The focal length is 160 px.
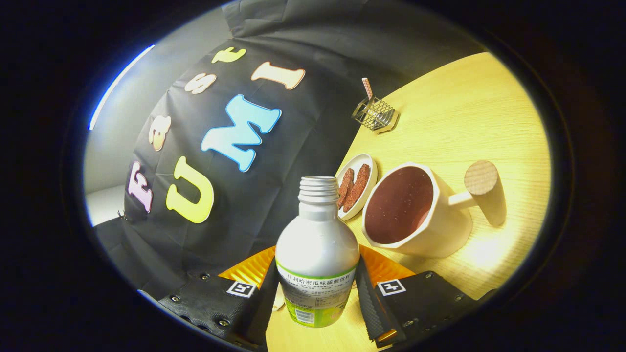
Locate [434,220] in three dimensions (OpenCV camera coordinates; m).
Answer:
(0.069, 0.026, 0.074)

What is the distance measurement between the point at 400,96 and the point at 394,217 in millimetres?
532

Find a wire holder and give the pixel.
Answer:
[374,115]

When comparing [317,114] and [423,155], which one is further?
[317,114]

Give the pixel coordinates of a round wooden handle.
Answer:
(484, 188)

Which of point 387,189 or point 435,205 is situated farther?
point 387,189

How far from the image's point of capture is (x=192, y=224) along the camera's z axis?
23.29 inches

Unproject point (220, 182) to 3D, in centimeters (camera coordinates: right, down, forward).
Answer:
(-42.4, 0.1, 61.1)

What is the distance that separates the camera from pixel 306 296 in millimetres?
89

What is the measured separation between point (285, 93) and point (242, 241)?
0.82 m

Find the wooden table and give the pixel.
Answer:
(469, 112)

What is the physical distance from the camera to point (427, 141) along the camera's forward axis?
252mm

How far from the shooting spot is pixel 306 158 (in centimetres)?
66.7

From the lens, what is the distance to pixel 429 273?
2.56 inches

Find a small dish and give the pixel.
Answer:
(368, 160)

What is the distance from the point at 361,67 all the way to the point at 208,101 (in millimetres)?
866

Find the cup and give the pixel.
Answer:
(420, 212)

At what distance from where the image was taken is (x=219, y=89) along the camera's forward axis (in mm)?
576

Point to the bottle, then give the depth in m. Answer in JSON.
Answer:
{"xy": [317, 249], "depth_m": 0.093}

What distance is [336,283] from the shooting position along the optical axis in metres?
0.09

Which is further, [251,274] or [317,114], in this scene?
[317,114]

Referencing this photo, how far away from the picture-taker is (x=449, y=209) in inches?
3.06

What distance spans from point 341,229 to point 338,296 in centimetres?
6.6
